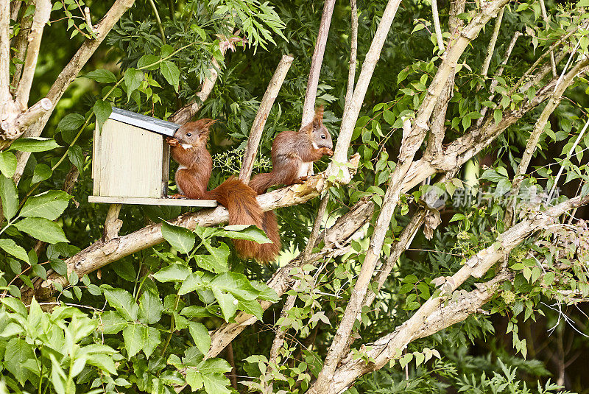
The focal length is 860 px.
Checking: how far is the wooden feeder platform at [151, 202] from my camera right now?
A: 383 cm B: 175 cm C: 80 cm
B: 175 cm

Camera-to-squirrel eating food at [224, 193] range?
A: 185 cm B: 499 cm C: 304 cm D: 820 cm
A: 185 cm

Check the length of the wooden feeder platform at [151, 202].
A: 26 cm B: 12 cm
A: 26 cm

